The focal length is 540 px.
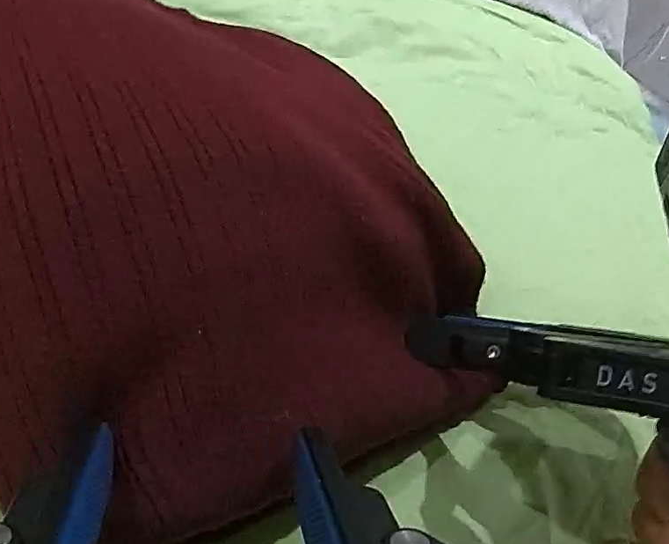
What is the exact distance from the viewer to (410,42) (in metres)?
0.51

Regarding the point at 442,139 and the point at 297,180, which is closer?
the point at 297,180

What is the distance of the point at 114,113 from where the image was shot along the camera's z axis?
12.7 centimetres

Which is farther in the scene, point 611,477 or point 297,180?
point 611,477

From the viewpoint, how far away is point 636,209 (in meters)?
0.55

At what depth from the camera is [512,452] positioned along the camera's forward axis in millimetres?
215

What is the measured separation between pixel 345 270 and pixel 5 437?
100 mm

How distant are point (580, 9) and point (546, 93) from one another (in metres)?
0.41

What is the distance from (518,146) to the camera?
460 millimetres

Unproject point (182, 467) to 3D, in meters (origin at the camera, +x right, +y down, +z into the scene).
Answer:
(-0.032, 0.042, 0.109)

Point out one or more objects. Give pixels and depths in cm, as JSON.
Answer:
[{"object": "dark red knitted sweater", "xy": [169, 235], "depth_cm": 11.8}]

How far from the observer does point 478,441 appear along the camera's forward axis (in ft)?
0.69

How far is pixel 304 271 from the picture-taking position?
0.470ft

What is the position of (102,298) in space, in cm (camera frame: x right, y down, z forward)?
(-4.8, 0.5, 10.6)

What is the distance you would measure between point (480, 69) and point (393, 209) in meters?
0.45

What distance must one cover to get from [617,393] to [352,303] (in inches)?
3.32

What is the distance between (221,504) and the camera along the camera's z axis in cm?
11.6
